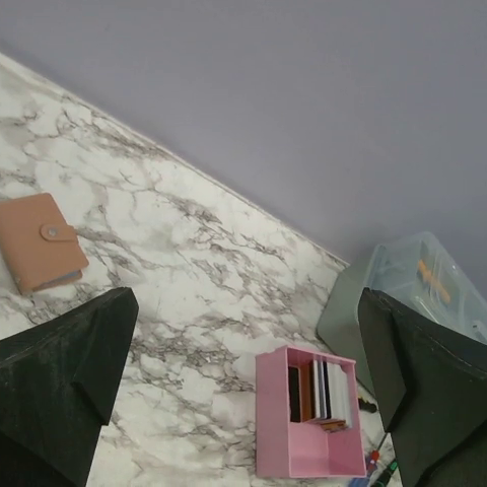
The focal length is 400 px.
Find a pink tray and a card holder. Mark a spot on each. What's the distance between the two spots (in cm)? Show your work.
Pink tray: at (277, 426), depth ~ 53.9 cm
Card holder: at (33, 241), depth ~ 45.5 cm
Difference in the image plane ~ 37.8 cm
Depth difference = 53.9 - 45.5 = 8.4 cm
Distance = sqrt(difference in the image plane**2 + depth difference**2) = sqrt(37.8**2 + 8.4**2) = 38.7 cm
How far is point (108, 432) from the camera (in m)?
0.45
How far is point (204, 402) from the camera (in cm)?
53.5
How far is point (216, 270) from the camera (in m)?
0.64
